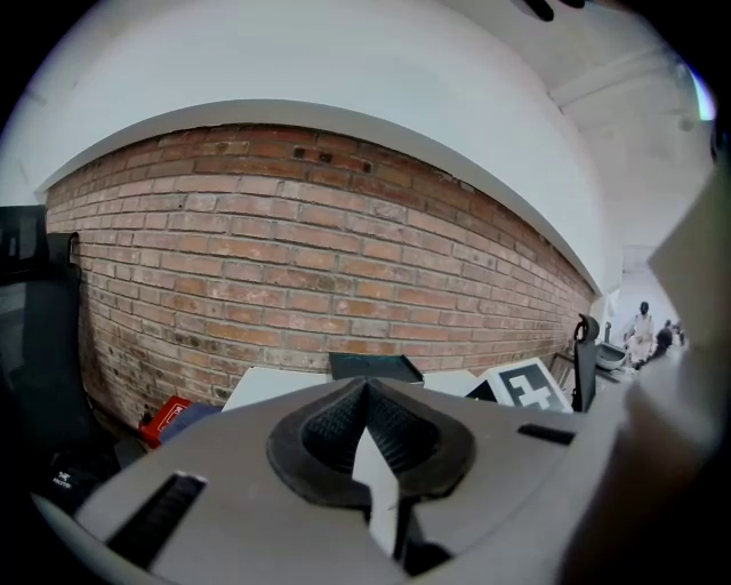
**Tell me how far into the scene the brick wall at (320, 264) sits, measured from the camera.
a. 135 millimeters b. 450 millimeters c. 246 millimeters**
b

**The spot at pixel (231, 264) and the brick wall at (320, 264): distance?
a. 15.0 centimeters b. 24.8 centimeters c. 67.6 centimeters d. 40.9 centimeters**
b

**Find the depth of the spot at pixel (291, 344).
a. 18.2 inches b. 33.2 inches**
a

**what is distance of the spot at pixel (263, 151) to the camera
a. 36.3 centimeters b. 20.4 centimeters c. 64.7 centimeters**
a

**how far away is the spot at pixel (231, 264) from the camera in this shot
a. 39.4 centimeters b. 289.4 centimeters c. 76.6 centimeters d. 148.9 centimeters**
a

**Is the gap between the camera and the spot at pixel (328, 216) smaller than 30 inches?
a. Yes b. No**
a

